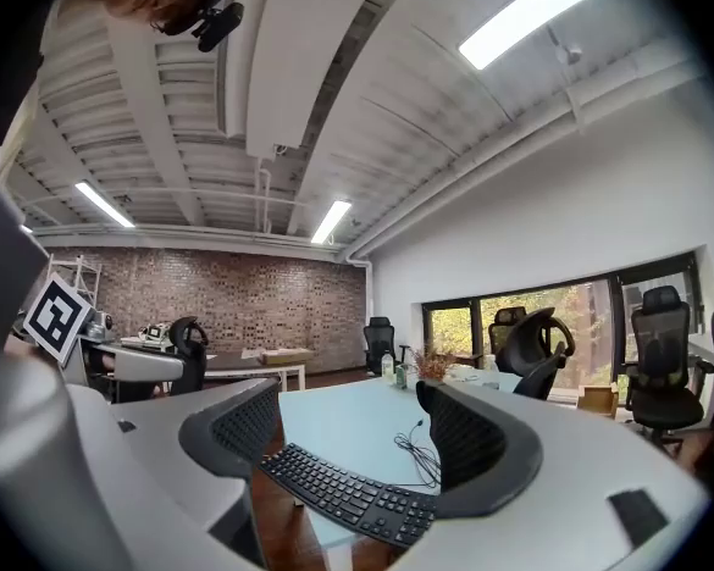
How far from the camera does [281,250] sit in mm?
3463

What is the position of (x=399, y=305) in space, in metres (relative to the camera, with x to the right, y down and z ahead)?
(0.787, 0.371, 3.338)

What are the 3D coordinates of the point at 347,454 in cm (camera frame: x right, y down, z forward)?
(-2.6, 50.7, 43.7)

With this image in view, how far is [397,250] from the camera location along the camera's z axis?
3.46 m

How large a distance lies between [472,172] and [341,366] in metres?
3.91

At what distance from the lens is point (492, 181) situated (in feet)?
6.05

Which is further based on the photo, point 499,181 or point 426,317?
point 426,317

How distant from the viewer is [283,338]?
3306mm

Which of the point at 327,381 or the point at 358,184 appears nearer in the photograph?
the point at 358,184

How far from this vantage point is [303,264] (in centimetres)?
375.4

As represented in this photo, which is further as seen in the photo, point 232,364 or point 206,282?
point 206,282

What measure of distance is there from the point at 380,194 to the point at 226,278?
10.172ft

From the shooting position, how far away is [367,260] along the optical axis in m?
4.19

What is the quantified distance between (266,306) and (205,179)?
235.6 centimetres

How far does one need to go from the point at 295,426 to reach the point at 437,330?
9.056 ft

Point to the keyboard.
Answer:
(352,495)

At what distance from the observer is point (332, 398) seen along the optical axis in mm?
850

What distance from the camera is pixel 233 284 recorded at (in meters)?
3.05
